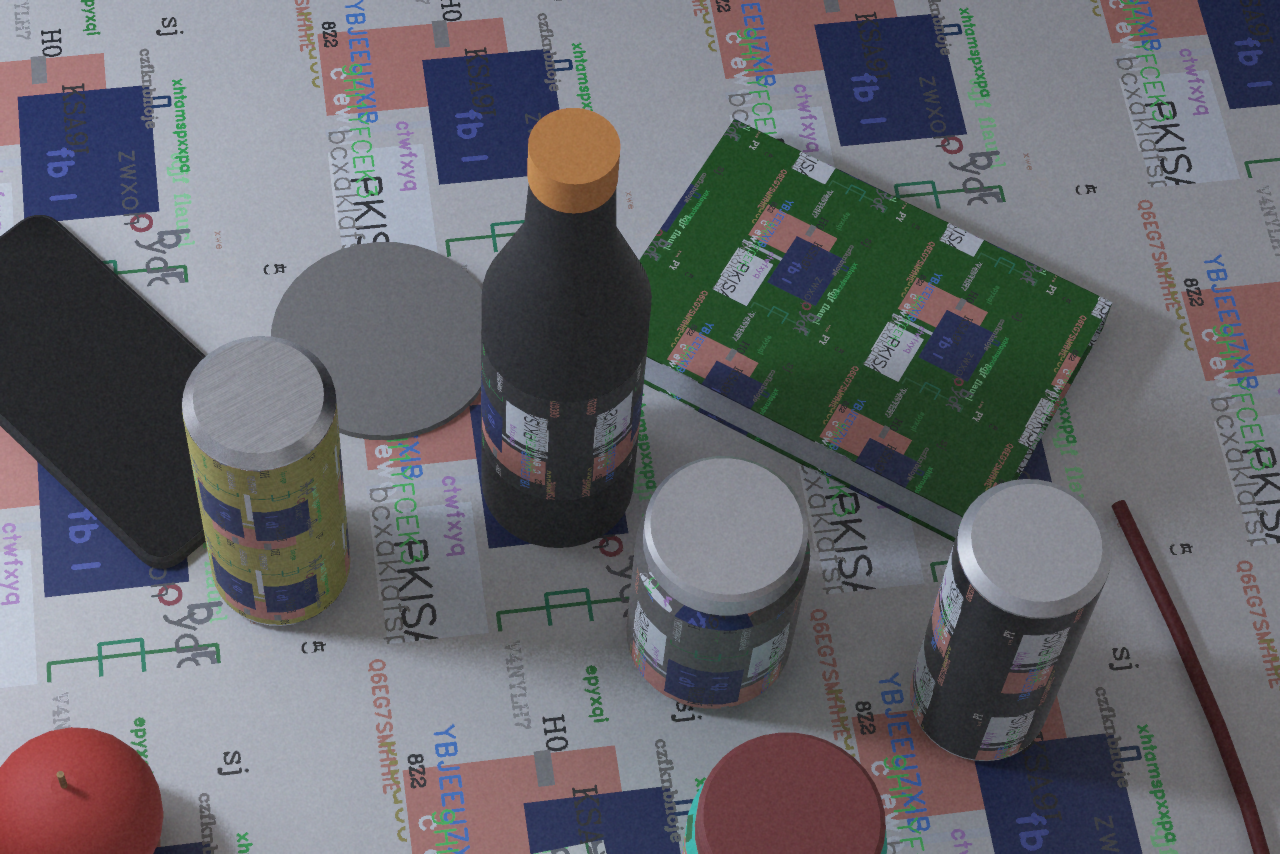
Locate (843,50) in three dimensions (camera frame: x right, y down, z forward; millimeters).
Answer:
(88, -162, 1246)

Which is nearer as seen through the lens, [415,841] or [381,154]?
[415,841]

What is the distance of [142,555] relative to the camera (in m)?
1.105

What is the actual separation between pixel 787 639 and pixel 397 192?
27.0 cm

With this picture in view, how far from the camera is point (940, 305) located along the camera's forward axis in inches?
45.62

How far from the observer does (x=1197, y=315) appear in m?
1.189

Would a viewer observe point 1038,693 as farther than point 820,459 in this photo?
No

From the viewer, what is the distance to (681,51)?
1242mm

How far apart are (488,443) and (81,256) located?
0.665ft

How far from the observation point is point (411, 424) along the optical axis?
1142 mm

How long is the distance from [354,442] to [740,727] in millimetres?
192

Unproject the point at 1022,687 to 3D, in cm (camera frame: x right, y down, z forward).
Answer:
(13.6, 9.2, 102.5)

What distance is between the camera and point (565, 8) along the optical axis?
4.100 ft

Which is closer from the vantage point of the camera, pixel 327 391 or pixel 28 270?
pixel 327 391

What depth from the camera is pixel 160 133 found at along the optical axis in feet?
3.963

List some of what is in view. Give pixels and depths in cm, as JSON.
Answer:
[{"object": "bottle", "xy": [564, 345], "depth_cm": 99.5}, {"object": "can", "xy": [269, 478], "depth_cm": 99.3}]

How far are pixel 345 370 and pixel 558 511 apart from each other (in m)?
0.117

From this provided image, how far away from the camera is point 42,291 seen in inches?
45.60
